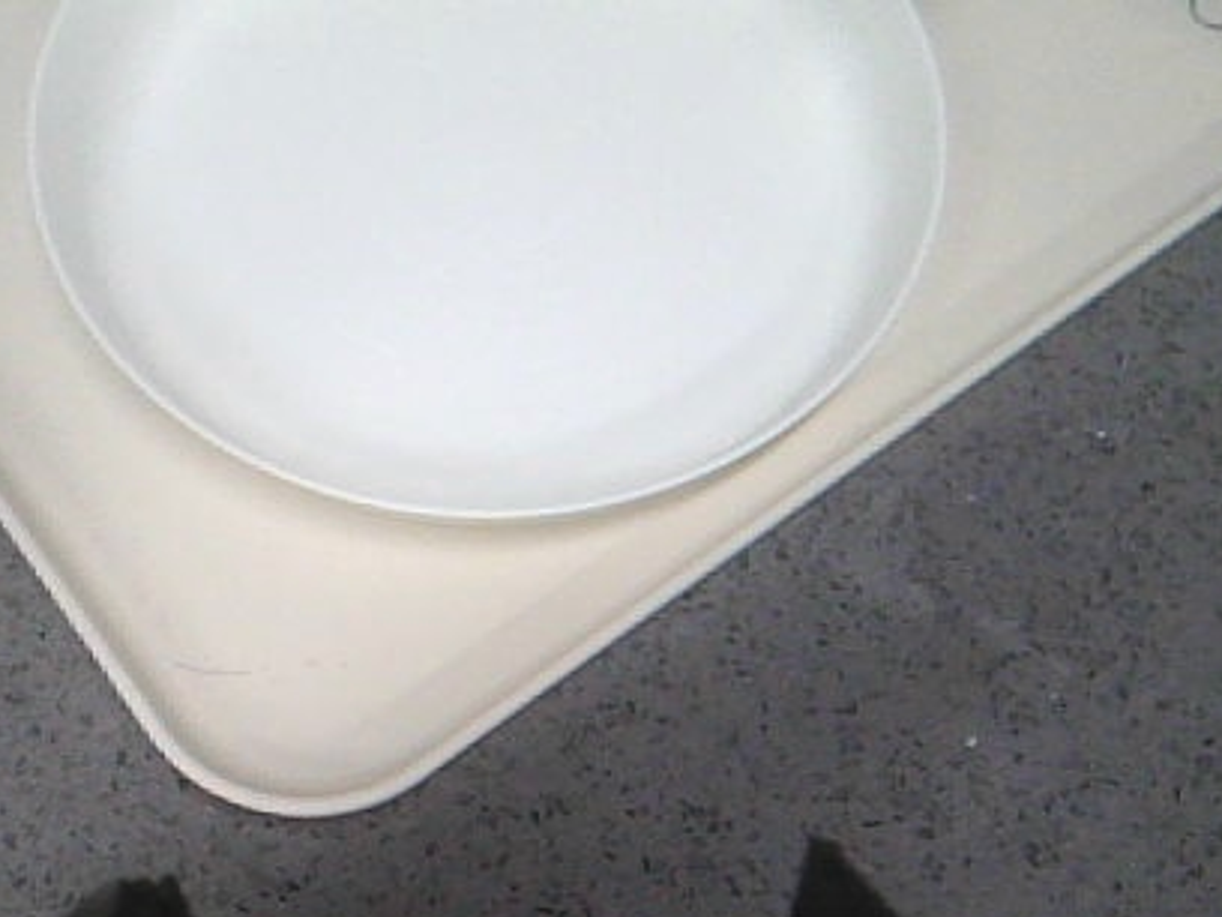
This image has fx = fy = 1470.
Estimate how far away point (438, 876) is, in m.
0.263
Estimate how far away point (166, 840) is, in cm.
26.6
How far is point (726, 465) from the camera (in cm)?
29.0
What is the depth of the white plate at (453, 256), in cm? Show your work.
Real span ~ 17.2 cm
Edges: (55, 259), (920, 259)
Apparent span = 920 - 55 = 865 px
Depth = focal length * real span / apparent span = 1470 * 17.2 / 865 = 29.2 cm
